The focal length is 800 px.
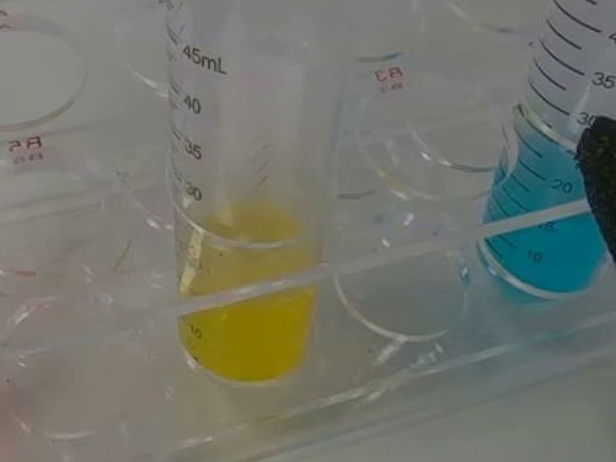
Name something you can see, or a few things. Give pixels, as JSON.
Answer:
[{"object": "clear tube rack", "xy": [287, 425]}, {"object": "upright yellow-pigment test tube", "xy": [247, 229]}]

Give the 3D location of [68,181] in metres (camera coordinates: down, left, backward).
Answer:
(-0.014, 0.069, -0.221)

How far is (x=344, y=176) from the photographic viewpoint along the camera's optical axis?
0.239 meters

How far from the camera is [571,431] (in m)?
0.211

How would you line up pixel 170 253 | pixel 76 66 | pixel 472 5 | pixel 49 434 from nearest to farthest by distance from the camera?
pixel 49 434, pixel 170 253, pixel 76 66, pixel 472 5

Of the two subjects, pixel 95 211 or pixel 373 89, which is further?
pixel 373 89

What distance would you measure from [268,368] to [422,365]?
0.042 metres

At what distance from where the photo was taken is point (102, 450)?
18.2 centimetres

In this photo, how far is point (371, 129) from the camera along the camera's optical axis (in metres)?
0.251

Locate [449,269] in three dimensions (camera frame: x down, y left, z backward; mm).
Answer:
(10, -38, -227)

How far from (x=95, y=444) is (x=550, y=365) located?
119 mm

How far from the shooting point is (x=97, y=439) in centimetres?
18.3

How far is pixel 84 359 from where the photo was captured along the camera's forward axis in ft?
0.630

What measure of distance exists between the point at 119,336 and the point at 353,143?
0.095 m

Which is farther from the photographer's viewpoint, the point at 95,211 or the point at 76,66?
the point at 76,66

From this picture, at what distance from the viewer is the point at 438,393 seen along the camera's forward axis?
0.209m

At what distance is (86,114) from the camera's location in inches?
9.31
